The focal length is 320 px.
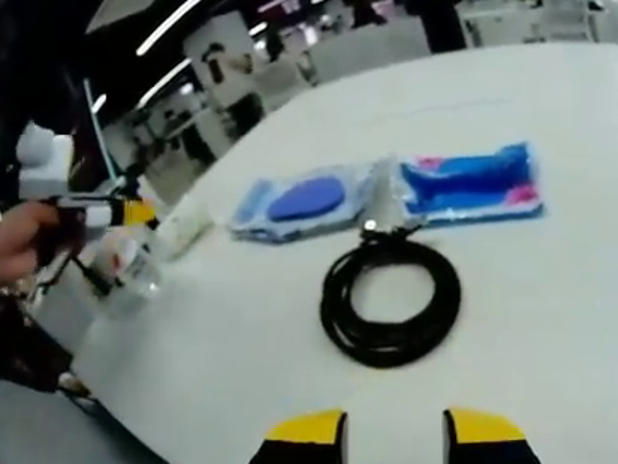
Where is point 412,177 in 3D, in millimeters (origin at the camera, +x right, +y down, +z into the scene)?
(97, -54, 289)

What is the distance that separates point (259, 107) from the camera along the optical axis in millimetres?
3347

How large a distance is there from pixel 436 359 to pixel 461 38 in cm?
308.5

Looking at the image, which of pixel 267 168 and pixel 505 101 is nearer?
pixel 505 101

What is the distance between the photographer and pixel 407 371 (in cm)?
17.4

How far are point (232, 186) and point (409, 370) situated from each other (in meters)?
0.523

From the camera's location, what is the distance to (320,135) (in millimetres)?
610

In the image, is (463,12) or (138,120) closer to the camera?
(463,12)

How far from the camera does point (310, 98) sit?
1.023m

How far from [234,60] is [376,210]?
3493 mm

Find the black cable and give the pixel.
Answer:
[391, 300]

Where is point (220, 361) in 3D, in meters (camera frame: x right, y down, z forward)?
(-0.085, 0.112, 0.263)

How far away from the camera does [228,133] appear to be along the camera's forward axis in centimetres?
405.3

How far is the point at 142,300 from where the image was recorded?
44.9 cm

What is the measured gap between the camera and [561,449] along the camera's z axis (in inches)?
3.55

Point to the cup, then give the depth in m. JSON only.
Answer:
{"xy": [130, 274], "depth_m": 0.420}

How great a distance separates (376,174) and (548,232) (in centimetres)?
19.0

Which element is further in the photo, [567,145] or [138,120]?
[138,120]

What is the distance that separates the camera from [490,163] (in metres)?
0.253
